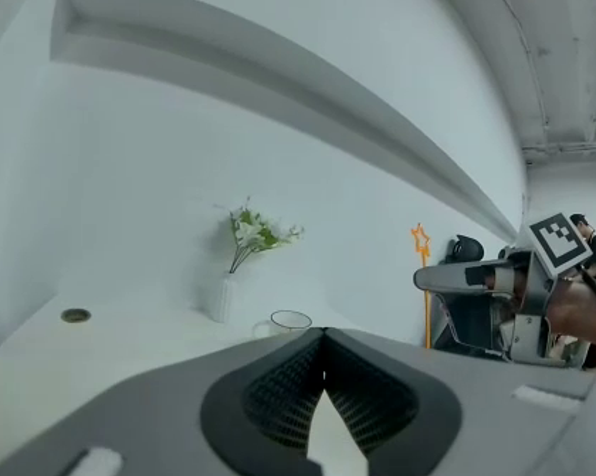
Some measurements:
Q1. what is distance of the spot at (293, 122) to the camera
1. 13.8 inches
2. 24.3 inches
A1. 2. 24.3 inches

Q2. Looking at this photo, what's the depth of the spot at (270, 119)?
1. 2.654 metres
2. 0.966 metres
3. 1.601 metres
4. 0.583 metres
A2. 4. 0.583 metres

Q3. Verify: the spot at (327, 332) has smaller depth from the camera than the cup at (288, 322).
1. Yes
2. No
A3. 1. Yes

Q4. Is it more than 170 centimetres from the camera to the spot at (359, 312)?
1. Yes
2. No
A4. 2. No

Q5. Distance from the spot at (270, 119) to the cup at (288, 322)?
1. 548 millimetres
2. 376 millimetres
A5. 1. 548 millimetres

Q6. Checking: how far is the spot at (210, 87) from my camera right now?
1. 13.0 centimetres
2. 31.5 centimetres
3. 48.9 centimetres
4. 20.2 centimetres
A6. 3. 48.9 centimetres

